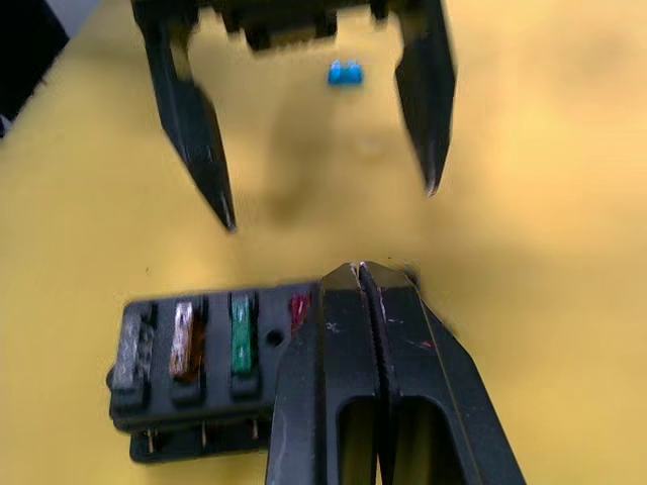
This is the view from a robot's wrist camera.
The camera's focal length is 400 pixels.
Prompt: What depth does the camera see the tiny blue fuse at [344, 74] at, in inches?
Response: 8.2 inches

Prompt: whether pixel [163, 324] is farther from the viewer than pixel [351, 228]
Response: no

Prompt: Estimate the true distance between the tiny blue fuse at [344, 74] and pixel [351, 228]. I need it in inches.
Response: 3.7 inches

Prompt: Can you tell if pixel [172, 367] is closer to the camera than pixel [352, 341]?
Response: no

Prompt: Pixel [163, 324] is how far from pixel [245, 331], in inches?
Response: 1.0 inches

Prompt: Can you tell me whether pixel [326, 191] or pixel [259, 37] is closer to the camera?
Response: pixel [259, 37]

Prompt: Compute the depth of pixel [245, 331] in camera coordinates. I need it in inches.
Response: 4.5 inches

